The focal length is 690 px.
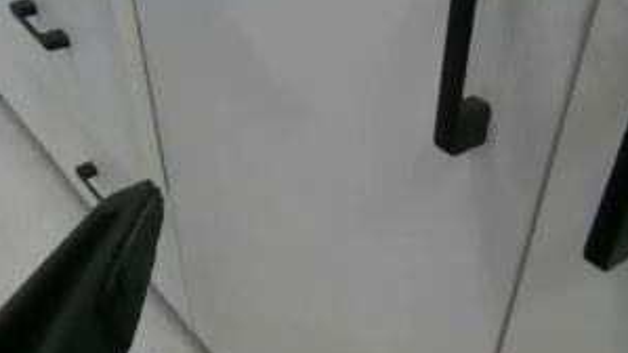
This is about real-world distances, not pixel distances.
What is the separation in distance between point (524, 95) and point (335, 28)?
0.395ft

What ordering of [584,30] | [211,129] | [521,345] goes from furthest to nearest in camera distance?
[211,129], [521,345], [584,30]

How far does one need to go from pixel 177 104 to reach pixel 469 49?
365 mm

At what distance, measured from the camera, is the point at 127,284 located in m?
0.105

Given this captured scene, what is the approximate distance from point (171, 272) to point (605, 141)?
667 millimetres

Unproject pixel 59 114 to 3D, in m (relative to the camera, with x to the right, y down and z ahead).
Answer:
(-0.314, -0.075, 0.883)

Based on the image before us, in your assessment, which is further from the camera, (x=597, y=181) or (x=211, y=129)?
(x=211, y=129)

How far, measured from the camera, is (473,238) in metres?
0.322

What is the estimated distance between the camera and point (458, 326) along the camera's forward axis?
1.191 feet

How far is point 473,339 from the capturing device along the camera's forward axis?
1.170ft

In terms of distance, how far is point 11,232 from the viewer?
3.468 feet

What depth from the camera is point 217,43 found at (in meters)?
0.471

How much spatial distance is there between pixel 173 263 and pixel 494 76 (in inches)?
23.70

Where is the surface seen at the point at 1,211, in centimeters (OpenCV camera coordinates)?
(-48.0, 5.6, 109.1)

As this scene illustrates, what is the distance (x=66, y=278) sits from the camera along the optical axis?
3.86 inches

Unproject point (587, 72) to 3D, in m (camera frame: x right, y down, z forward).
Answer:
(0.096, -0.037, 0.235)

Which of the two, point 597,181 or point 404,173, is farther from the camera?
point 404,173

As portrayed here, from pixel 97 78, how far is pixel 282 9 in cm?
35.6

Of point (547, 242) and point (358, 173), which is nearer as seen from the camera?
point (547, 242)

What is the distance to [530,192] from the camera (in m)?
0.281

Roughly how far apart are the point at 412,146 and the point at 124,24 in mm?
337

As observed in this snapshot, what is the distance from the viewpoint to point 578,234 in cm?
26.5

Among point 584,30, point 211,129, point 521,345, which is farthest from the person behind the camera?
point 211,129
